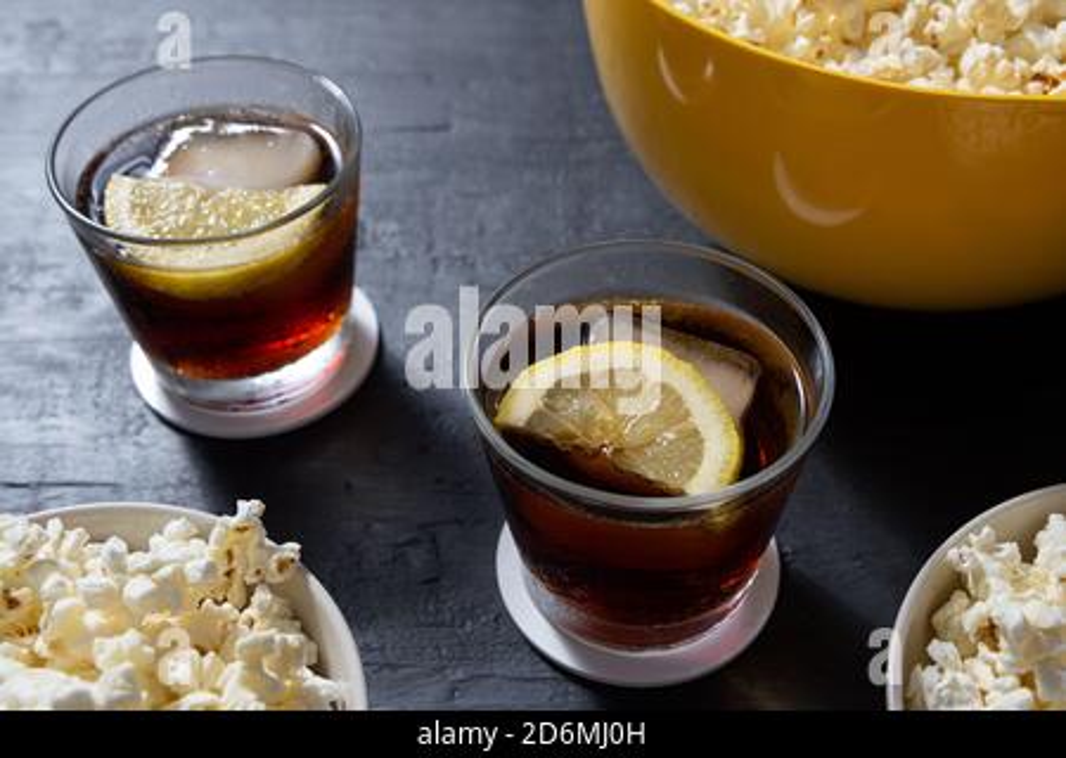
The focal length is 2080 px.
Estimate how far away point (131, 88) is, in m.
0.616
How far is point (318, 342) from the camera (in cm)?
60.9
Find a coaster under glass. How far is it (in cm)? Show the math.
Position in the image: (645, 659)
Endpoints: (515, 624), (756, 636)
Span in the image = √((756 - 515)² + (636 - 624)²) = 241 px
True span ≈ 6.3 cm
Depth = focal length · true span / span in the image = 2080 · 6.3 / 241 = 54.4 cm
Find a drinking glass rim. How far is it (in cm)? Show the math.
Position in the image: (633, 498)
Endpoints: (467, 399), (832, 384)
Span in the image = √((832 - 467)² + (399 - 384)²) = 365 px
True span ≈ 8.7 cm
Depth = focal length · true span / span in the image = 2080 · 8.7 / 365 = 49.6 cm
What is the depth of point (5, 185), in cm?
68.0
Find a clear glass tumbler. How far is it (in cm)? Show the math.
Position in the image: (626, 531)
Endpoints: (612, 645), (697, 247)
Span in the image = √((697 - 612)² + (645 - 247)²) = 407 px
True span ≈ 10.4 cm
Depth = focal length · true span / span in the image = 2080 · 10.4 / 407 = 53.1 cm
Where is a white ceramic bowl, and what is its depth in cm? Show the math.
Position in the image: (292, 591)
Endpoints: (39, 512), (358, 654)
Span in the image = √((358 - 39)² + (654 - 512)²) = 349 px
True span ≈ 8.6 cm
Depth = focal length · true span / span in the image = 2080 · 8.6 / 349 = 51.3 cm
